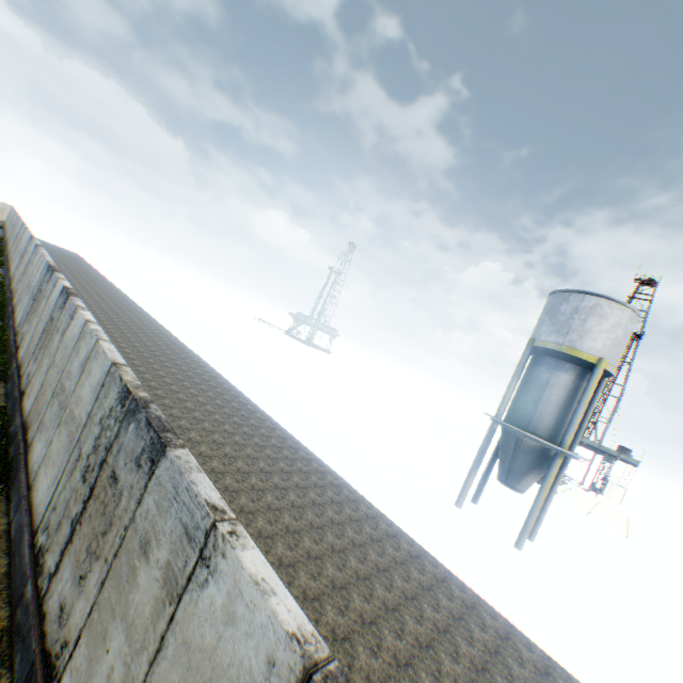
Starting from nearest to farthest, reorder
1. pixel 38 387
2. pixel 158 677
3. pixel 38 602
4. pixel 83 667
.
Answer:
pixel 158 677 → pixel 83 667 → pixel 38 602 → pixel 38 387

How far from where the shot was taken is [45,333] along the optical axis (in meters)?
9.12

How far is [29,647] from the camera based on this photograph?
412 cm

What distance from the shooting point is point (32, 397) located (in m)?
7.95

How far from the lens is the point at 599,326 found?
53.5 feet

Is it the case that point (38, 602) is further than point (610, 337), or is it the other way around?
point (610, 337)

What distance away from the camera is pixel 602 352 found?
16250 mm

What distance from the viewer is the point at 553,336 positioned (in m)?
17.2

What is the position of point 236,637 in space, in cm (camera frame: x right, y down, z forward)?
(-69, 195, 225)

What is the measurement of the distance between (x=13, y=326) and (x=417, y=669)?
17.4m

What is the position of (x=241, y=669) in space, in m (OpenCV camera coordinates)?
(-0.63, 2.07, 2.15)

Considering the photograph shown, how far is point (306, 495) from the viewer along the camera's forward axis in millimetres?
12141

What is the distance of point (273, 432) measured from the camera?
666 inches

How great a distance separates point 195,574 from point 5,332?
15896 millimetres

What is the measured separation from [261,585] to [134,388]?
10.9 ft

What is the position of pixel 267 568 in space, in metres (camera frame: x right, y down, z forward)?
(-0.54, 1.64, 2.46)

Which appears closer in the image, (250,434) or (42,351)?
(42,351)

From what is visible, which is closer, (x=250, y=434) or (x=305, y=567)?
(x=305, y=567)

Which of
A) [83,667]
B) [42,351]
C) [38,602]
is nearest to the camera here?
[83,667]

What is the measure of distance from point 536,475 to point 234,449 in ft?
48.7

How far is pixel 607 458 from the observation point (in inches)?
1977

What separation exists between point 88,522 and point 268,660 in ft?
11.2

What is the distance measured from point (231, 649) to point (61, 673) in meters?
2.91
